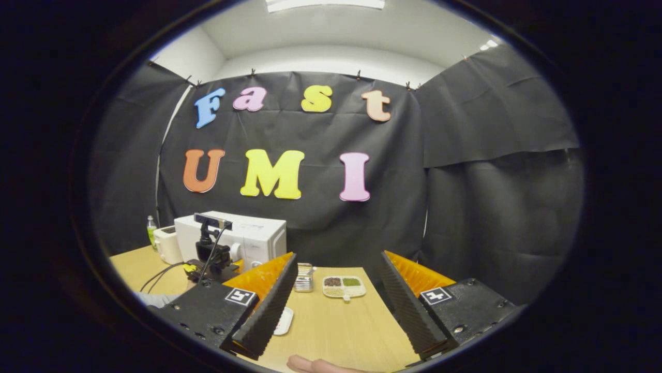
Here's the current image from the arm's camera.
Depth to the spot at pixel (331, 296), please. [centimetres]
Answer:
It's roughly 46.5 cm from the lens.
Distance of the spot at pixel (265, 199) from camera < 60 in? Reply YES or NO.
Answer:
YES.
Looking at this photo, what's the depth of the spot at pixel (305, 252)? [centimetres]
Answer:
Depth: 81.4 cm.
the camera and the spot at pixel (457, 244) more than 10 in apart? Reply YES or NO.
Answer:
YES.
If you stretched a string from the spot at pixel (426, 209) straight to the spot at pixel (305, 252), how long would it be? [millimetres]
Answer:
Close to 714 mm.
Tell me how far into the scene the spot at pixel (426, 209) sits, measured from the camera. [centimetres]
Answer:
It's roughly 81.9 cm from the lens.
